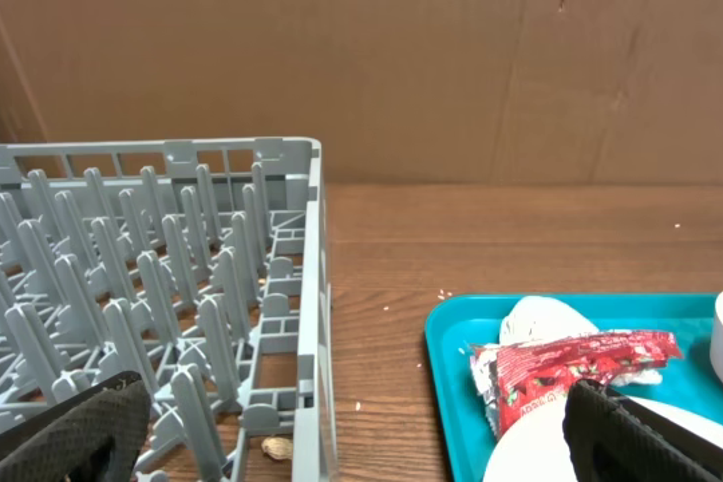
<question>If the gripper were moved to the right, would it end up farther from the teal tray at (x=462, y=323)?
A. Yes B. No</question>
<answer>B.</answer>
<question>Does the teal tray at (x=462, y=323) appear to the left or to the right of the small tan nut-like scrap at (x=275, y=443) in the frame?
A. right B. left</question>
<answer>A.</answer>
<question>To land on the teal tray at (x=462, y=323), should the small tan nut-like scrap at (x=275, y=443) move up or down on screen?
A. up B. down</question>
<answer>A.</answer>
